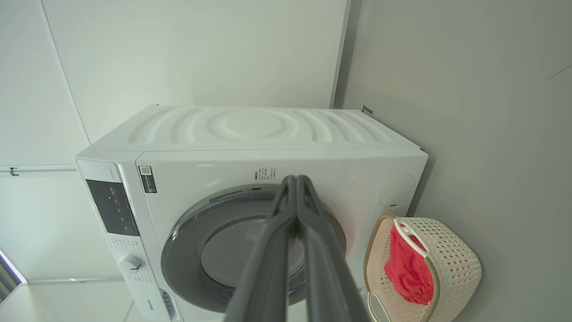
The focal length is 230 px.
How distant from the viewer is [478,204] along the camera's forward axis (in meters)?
0.462

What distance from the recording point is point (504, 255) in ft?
1.295

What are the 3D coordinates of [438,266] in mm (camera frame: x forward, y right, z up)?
(423, 300, -208)

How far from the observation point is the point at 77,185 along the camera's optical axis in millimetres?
1035

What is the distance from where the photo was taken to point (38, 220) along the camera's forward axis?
1.077 meters

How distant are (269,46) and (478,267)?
3.117 feet

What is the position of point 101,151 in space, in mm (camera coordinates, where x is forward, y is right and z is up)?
(456, -378, 21)

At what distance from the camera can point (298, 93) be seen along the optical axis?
3.380ft

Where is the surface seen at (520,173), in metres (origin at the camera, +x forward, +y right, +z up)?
(0.390, 0.426, -0.021)

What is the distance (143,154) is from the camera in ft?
1.491

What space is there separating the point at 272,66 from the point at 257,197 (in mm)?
667

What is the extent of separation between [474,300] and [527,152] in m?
0.315

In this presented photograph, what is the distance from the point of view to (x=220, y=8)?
32.87 inches

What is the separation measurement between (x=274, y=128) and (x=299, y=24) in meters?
0.511

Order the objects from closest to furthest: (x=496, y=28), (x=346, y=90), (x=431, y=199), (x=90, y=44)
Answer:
(x=496, y=28) < (x=431, y=199) < (x=90, y=44) < (x=346, y=90)

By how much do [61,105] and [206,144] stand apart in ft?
2.661

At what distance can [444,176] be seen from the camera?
1.832ft

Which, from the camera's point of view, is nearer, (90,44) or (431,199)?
(431,199)

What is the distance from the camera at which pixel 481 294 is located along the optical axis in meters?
0.424

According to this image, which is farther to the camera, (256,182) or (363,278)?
(363,278)

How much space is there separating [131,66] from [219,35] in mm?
353

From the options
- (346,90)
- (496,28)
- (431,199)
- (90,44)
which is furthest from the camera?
(346,90)

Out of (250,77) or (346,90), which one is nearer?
(250,77)
